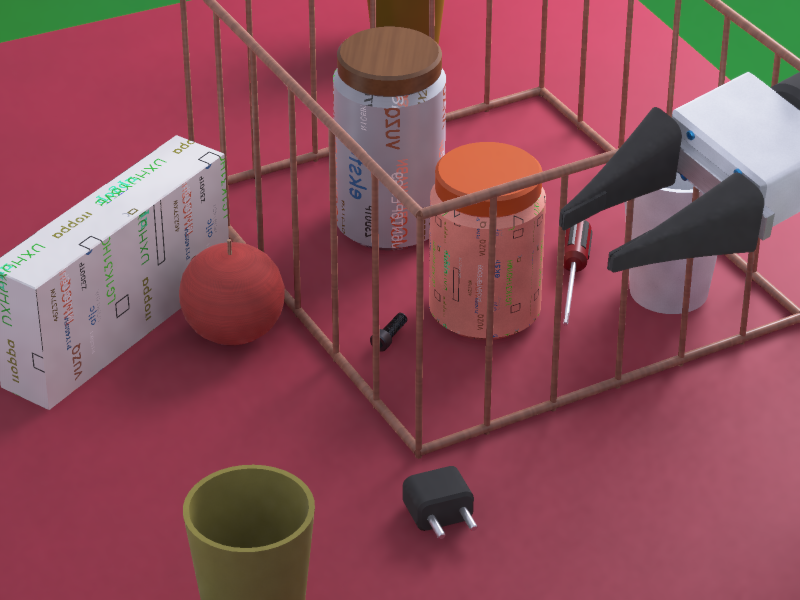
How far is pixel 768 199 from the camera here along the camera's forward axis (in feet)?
3.63

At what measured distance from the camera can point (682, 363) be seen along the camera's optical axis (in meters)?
1.40

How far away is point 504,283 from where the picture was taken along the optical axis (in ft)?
4.58

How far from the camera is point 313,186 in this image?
5.137 ft

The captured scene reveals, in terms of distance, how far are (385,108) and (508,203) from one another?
0.12m

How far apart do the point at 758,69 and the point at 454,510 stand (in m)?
2.25

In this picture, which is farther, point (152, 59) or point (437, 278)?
point (152, 59)

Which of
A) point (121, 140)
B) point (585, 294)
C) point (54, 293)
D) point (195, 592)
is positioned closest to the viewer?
point (195, 592)

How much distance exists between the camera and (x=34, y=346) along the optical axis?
4.413 ft

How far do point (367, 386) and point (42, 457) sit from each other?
0.645ft

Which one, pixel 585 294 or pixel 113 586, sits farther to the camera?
pixel 585 294

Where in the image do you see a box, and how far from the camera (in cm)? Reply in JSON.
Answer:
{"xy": [107, 270], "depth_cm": 137.0}

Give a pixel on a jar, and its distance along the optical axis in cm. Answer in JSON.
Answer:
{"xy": [390, 127], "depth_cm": 144.2}

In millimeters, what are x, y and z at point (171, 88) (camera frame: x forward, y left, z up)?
(1670, 166, 153)

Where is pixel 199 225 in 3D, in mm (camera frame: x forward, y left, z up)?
(1437, 125, 47)

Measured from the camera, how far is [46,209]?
1.54 metres

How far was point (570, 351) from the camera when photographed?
4.649 feet

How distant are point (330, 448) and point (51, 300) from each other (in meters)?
0.18

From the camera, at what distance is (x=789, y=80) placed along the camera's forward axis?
1146 millimetres
